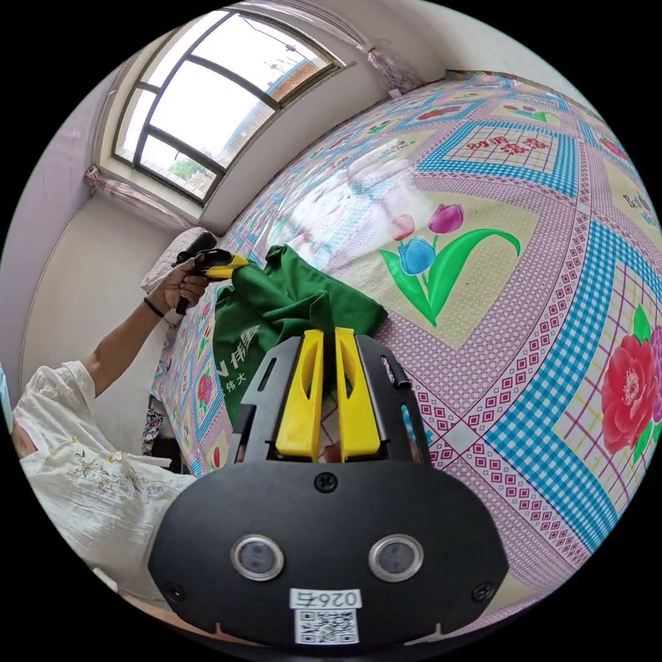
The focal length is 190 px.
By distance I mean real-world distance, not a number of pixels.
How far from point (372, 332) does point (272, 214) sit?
835 millimetres

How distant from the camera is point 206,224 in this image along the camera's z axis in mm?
1876

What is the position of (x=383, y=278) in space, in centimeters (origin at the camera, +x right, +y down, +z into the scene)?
(6.3, -7.1, 23.1)

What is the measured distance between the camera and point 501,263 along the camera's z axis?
0.135 metres

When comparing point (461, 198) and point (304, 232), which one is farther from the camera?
point (304, 232)

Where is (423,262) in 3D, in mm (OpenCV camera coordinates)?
(101, -82, 196)

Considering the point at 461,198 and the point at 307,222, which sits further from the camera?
the point at 307,222

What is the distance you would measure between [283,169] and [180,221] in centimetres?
139.5

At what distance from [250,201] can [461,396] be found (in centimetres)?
239.6

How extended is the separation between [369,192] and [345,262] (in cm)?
18.2

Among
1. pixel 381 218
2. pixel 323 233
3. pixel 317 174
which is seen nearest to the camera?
pixel 381 218

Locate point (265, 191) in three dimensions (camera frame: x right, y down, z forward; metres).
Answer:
(-0.588, -1.235, 1.334)

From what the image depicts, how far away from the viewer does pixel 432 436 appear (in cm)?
13.5

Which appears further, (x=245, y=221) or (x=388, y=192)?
(x=245, y=221)

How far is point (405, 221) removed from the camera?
0.763 ft

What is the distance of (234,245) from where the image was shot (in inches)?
42.81

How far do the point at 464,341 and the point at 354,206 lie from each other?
33.7 centimetres

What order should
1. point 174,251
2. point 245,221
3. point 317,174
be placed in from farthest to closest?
point 174,251, point 245,221, point 317,174

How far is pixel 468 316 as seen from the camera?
0.485 feet

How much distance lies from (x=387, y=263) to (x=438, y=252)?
0.068m

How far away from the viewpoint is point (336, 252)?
1.039ft

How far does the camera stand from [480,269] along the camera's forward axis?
149mm

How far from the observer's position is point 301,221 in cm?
48.6
